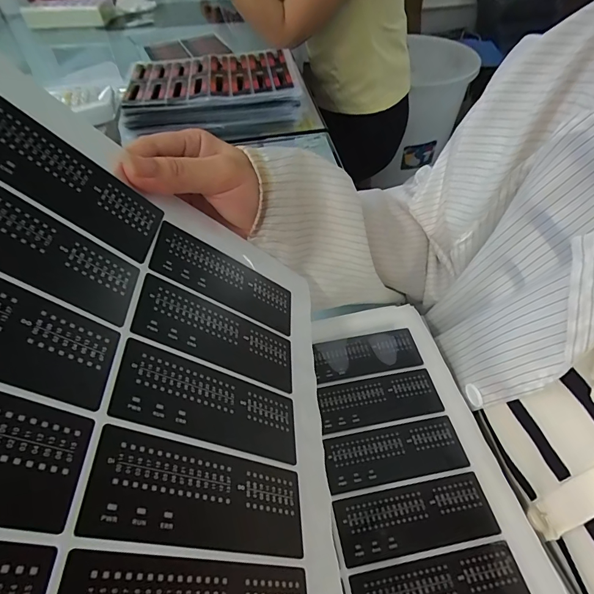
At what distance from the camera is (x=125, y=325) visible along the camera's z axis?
0.172m

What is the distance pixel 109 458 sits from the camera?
139 millimetres

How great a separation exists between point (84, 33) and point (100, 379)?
141.0 cm

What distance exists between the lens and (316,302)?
0.317 m

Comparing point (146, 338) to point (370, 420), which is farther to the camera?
point (370, 420)

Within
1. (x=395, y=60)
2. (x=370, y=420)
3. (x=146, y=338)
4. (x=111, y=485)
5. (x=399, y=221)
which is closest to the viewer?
(x=111, y=485)

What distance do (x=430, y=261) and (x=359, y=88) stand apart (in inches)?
28.28

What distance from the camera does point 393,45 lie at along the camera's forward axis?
0.881m

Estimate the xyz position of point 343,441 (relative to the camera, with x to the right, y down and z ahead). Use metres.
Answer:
(0.032, 0.099, 0.272)

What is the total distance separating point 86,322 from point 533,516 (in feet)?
0.900

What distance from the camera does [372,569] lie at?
0.224 metres

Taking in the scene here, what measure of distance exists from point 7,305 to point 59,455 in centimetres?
5.5

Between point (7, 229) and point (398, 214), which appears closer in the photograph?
point (7, 229)

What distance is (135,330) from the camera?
174 mm

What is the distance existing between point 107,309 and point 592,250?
222 millimetres

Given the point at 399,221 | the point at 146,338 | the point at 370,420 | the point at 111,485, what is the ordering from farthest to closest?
the point at 399,221 > the point at 370,420 > the point at 146,338 > the point at 111,485

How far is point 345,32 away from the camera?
85.4cm

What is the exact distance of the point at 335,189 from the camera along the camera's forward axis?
0.280 metres

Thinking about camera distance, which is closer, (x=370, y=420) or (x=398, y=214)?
(x=370, y=420)

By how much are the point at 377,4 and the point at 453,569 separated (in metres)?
0.955

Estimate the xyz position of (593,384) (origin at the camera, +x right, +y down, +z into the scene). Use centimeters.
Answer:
(15.6, 4.6, 20.9)

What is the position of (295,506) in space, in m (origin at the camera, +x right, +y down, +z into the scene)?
(-0.001, 0.095, 0.180)

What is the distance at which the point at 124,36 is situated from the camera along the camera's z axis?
1220 mm
